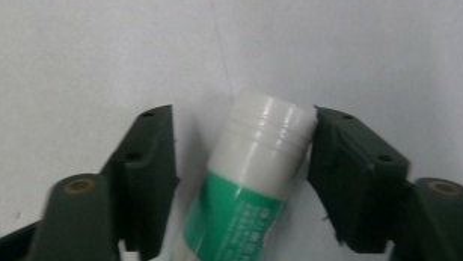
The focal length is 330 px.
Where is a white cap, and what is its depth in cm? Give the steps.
Location: (267, 136)
Endpoints: (245, 187), (281, 100)
Size in the image = √((281 − 245)² + (187 − 100)²) = 94 px
True size ≈ 2.5 cm
Distance from the camera = focal length × true size ÷ size in the image = 330 × 2.5 ÷ 94 = 8.8 cm
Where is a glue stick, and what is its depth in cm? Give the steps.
Location: (258, 154)
Endpoints: (188, 212), (261, 243)
Size in the image = √((261 − 188)² + (243 − 212)²) = 79 px
True size ≈ 2.2 cm
Distance from the camera = focal length × true size ÷ size in the image = 330 × 2.2 ÷ 79 = 9.2 cm
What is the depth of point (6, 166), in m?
0.117
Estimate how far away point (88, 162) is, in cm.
11.6
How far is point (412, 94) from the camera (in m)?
0.109
